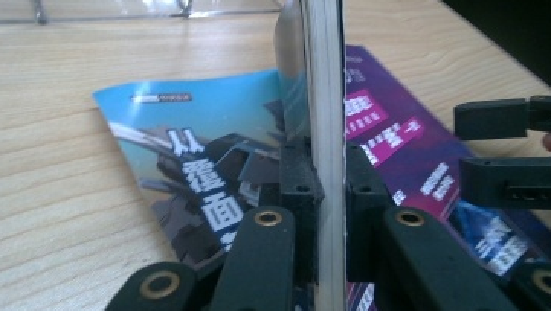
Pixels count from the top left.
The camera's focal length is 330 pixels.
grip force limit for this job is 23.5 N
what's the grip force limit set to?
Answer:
23.5 N
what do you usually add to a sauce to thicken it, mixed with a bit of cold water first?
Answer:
cornstarch
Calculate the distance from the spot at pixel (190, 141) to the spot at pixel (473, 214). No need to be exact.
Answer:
approximately 15 cm
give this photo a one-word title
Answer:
gripping
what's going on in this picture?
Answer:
black gripper fingers are holding something thin and upright above colourful printed covers on a pale wood surface.
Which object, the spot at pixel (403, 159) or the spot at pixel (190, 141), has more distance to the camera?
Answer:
the spot at pixel (403, 159)
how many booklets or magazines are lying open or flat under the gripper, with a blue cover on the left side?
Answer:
there's one with a blue cover on the left.
